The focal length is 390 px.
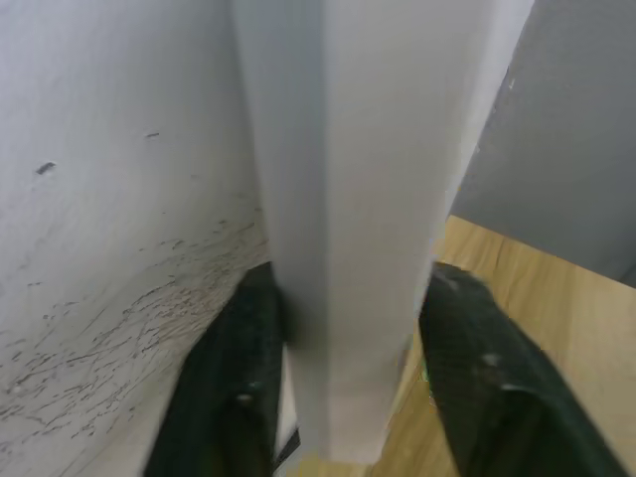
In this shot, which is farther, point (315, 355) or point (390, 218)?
point (315, 355)

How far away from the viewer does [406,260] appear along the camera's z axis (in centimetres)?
6.5

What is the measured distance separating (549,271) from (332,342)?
0.491m

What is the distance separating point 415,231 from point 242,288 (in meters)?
0.034

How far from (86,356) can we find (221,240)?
41mm

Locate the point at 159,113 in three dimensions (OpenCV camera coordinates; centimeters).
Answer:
(-2.9, -2.3, 7.4)

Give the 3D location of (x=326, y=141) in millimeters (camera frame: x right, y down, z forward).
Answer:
(1, -13, 55)

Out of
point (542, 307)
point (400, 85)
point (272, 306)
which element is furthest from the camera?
point (542, 307)

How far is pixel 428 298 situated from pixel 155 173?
5.9cm

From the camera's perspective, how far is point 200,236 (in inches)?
3.90

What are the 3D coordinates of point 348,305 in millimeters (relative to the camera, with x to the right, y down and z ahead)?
(6, 12, 72)

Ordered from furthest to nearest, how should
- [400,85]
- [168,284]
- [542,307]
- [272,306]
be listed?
[542,307]
[168,284]
[272,306]
[400,85]

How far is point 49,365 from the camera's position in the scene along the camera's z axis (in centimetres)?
8.1

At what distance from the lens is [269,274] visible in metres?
0.079

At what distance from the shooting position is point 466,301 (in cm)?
6.7

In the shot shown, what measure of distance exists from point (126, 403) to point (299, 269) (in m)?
0.075

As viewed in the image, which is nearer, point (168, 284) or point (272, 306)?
point (272, 306)

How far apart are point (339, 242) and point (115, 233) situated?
46mm

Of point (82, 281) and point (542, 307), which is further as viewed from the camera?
point (542, 307)

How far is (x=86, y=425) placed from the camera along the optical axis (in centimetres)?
10.0

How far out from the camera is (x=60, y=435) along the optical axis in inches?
3.70

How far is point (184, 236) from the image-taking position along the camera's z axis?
9.5 cm

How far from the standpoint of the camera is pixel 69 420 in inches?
3.69
